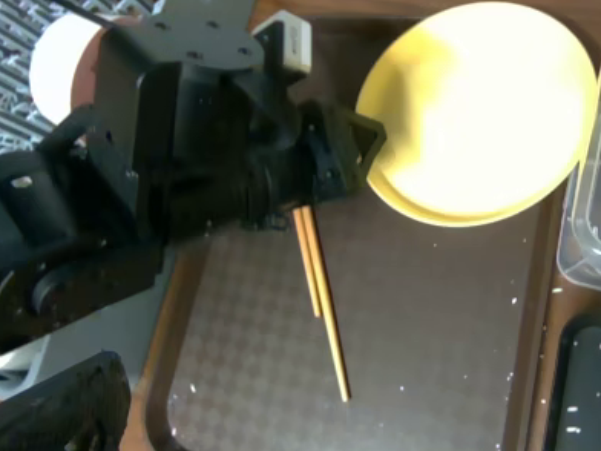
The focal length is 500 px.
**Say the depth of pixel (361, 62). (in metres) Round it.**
0.44 metres

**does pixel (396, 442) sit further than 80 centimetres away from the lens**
No

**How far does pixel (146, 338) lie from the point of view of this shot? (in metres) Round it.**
0.46 metres

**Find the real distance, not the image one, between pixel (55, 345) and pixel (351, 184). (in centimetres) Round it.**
25 centimetres

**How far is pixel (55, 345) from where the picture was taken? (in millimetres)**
389 millimetres

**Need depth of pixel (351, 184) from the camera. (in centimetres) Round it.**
32 centimetres

